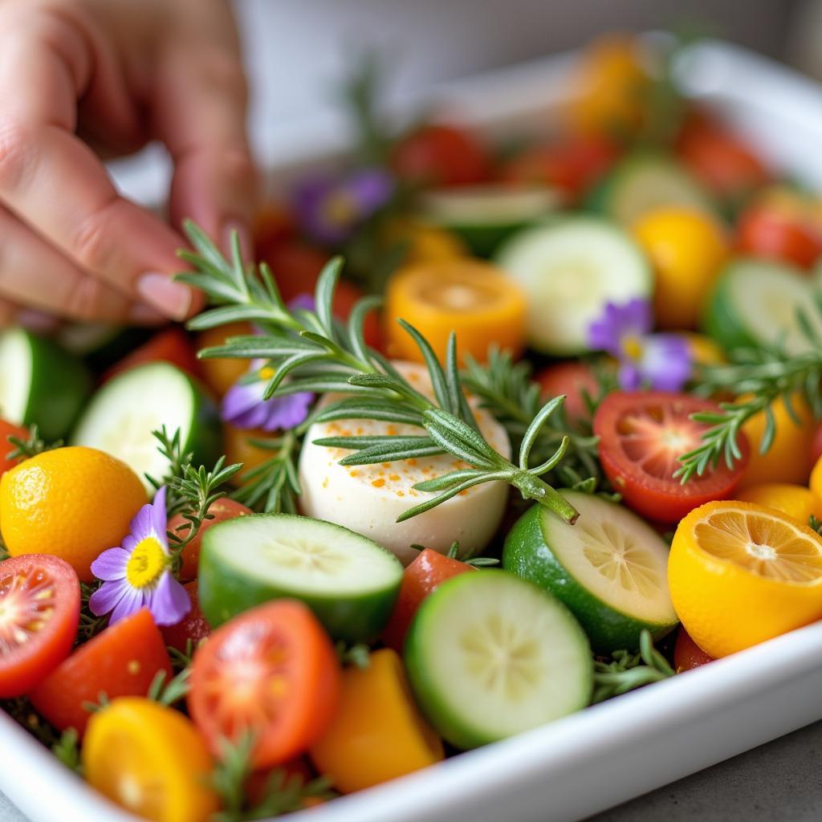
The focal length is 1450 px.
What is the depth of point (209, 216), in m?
0.374
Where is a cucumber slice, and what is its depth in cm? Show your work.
Pixel: (299, 573)
Edges: (200, 555), (399, 589)
Size in pixels = √((399 − 200)² + (589 − 555)²) = 202 px
Physical size ≈ 3.8 cm
Distance = focal length × physical size / size in pixels = 1450 × 3.8 / 202 = 27.3 cm
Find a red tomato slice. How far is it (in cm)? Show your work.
Pixel: (267, 681)
Edges: (216, 752), (308, 609)
Size in pixels = √((308 − 216)² + (752 − 609)²) = 170 px
Physical size ≈ 3.0 cm
Distance = focal length × physical size / size in pixels = 1450 × 3.0 / 170 = 25.6 cm
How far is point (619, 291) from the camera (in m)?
0.410
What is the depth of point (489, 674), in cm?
27.1
